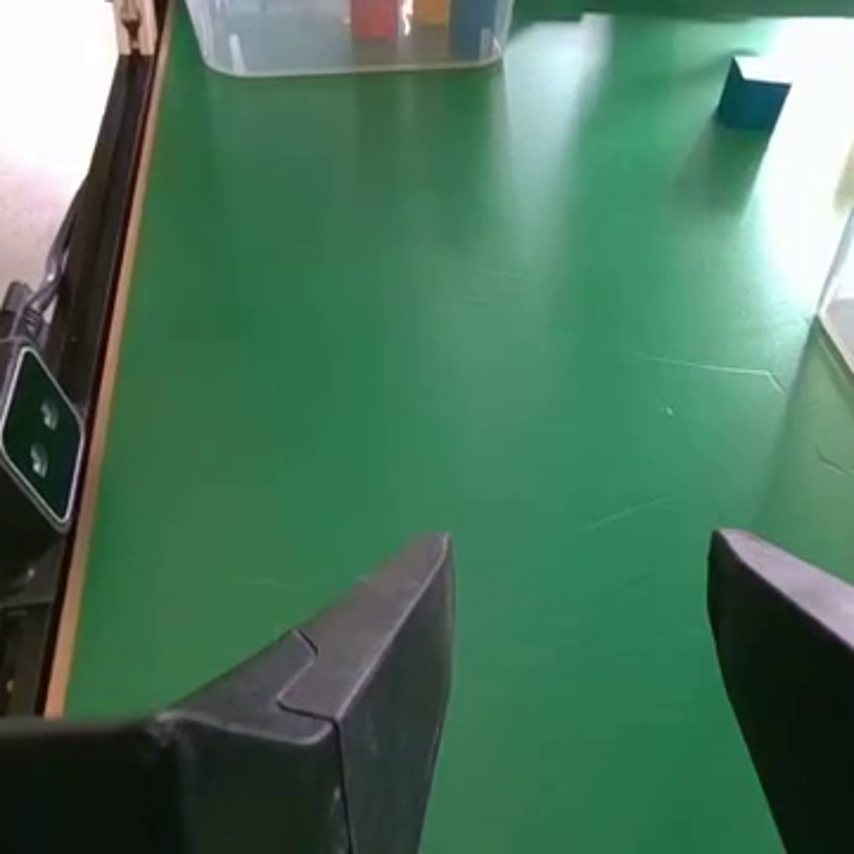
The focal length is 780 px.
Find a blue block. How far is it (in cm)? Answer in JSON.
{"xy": [757, 84], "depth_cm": 43.9}
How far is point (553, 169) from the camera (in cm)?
40.9
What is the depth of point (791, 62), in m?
0.53
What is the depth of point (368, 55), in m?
0.45
